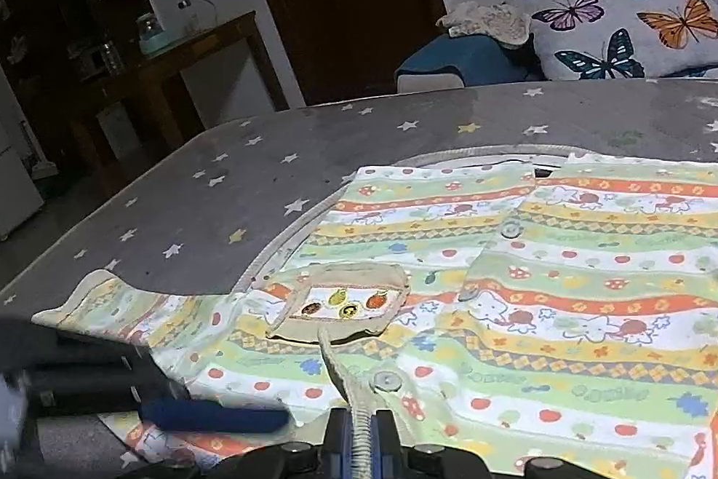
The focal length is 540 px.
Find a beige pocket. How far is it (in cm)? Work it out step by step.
Pixel: (337, 306)
Edge pixels: (286, 306), (405, 299)
Size in the image = sqrt((405 - 286)^2 + (306 - 299)^2) = 119 px
True size ≈ 7.9 cm
Distance from the camera = focal length * true size / size in the image = 540 * 7.9 / 119 = 35.8 cm
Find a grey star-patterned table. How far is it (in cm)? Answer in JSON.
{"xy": [286, 153], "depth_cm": 62.2}
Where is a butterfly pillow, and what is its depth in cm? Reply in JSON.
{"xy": [643, 7], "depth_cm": 118.8}
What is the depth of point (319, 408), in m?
0.269
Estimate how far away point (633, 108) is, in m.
0.447
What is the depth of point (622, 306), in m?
0.258
